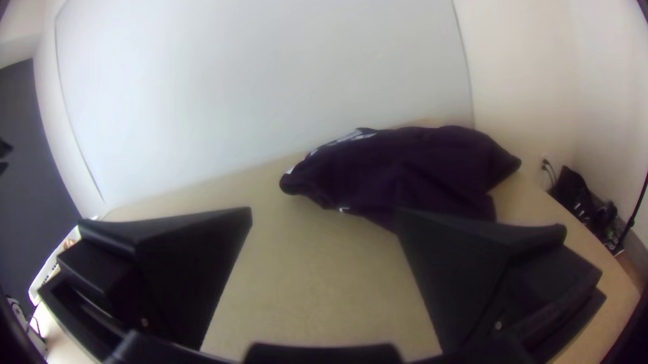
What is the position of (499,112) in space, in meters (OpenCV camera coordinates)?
(0.579, -0.138, 0.597)

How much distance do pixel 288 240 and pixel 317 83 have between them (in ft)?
1.65

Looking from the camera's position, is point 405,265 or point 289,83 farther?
point 289,83

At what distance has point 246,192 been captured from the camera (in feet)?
1.50

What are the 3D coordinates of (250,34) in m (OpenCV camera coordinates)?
(-0.219, -0.358, 0.598)

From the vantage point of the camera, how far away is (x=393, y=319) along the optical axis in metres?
0.15

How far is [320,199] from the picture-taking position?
1.071 ft

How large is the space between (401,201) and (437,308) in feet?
0.49

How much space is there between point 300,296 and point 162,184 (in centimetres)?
86.8

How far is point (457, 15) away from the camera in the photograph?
1.957 ft

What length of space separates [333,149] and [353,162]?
0.147 ft

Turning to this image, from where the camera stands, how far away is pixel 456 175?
0.20m

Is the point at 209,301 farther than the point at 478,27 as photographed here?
No

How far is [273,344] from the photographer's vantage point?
0.15m

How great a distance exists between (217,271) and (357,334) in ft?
0.49

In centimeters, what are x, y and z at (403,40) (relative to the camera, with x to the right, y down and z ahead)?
(24.6, -35.3, 62.8)

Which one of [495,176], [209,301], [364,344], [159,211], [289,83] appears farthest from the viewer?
[289,83]

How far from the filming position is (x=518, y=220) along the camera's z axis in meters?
0.18

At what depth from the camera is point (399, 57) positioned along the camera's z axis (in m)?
0.65

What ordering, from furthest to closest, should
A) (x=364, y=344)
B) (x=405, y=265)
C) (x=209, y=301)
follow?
(x=405, y=265), (x=364, y=344), (x=209, y=301)

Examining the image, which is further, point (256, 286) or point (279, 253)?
point (279, 253)

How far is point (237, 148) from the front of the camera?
2.411ft

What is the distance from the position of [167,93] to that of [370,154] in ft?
2.35
